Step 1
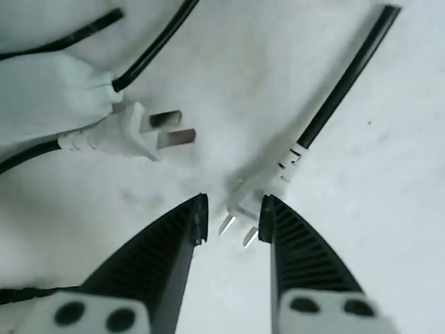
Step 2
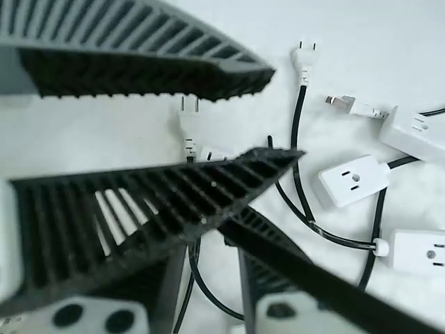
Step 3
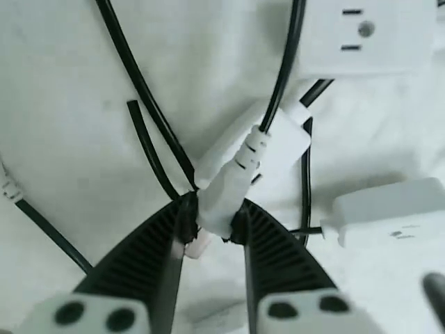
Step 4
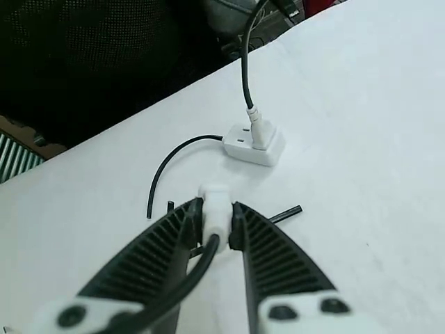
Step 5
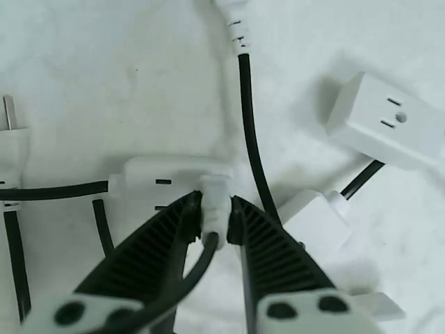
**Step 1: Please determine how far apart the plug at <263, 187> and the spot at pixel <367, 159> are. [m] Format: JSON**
{"estimate_m": 0.044}

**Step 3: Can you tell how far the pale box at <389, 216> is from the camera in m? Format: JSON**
{"estimate_m": 0.143}

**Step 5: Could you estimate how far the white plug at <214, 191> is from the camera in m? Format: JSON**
{"estimate_m": 0.134}

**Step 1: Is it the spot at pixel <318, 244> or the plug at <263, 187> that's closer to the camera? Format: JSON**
{"estimate": "spot at pixel <318, 244>"}

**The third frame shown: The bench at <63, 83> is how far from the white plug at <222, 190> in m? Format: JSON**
{"estimate_m": 0.092}

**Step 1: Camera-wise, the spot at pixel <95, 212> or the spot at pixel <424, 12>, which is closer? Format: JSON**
{"estimate": "spot at pixel <424, 12>"}

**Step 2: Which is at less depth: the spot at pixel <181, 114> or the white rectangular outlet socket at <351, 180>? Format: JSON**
{"estimate": "white rectangular outlet socket at <351, 180>"}

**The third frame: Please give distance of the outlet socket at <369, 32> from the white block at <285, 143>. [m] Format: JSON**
{"estimate_m": 0.050}

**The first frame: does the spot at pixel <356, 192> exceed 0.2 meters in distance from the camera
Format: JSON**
{"estimate": false}

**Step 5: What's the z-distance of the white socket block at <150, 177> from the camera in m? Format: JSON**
{"estimate_m": 0.150}

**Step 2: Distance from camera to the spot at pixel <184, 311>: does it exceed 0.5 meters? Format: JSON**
{"estimate": false}

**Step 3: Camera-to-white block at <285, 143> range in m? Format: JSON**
{"estimate_m": 0.134}

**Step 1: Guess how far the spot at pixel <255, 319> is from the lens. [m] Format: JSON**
{"estimate_m": 0.175}

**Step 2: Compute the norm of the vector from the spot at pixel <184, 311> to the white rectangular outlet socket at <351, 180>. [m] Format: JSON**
{"estimate_m": 0.148}

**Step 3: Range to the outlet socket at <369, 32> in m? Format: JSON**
{"estimate_m": 0.108}

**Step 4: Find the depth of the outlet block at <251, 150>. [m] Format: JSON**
{"estimate_m": 0.261}

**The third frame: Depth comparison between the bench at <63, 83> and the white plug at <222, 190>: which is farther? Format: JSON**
{"estimate": "bench"}

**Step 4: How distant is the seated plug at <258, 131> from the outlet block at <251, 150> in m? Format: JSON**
{"estimate_m": 0.023}

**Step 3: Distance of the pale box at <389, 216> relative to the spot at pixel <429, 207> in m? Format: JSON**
{"estimate_m": 0.017}

